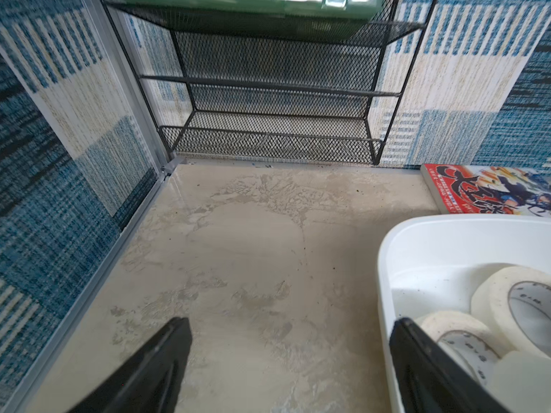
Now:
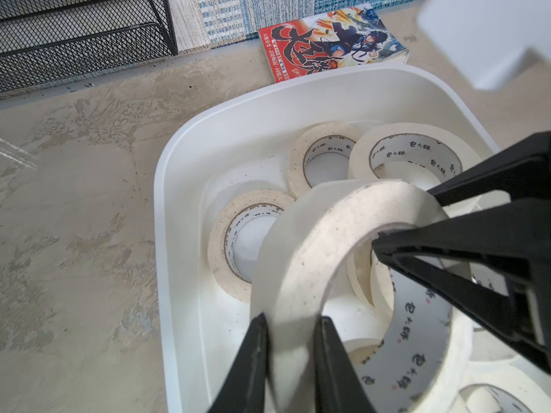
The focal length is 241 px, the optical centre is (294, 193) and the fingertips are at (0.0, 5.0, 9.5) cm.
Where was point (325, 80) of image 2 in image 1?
[530, 225]
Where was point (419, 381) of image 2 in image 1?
out of view
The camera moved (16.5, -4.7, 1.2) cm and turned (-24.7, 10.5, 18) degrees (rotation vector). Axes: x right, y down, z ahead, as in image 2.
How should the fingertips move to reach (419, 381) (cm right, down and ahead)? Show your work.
Match in image 1: out of view, so can't triangulate
Depth by eye ≈ 11.0 cm
Right of the camera ≈ 5.8 cm
Down from the camera ≈ 8.1 cm
From the fingertips = (right, down, depth) - fingertips = (5.8, 8.1, 11.0) - (0.0, 5.0, 9.5) = (5.8, 3.1, 1.5) cm
Would the fingertips close on that exact spot? no
